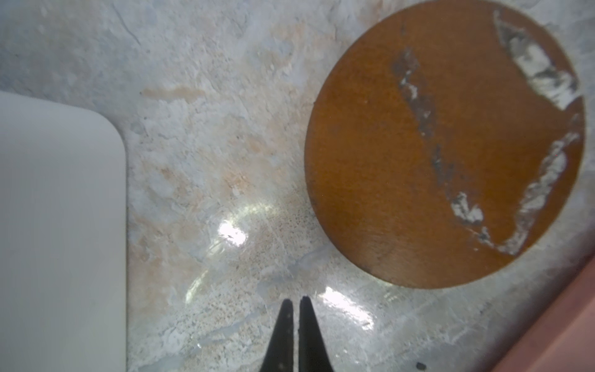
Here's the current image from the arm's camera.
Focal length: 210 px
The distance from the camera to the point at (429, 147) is 0.084m.
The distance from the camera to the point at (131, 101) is 0.099m.
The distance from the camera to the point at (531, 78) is 0.079m.
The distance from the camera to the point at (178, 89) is 0.097m.
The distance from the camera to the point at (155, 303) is 0.116m.
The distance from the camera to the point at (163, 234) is 0.109m.
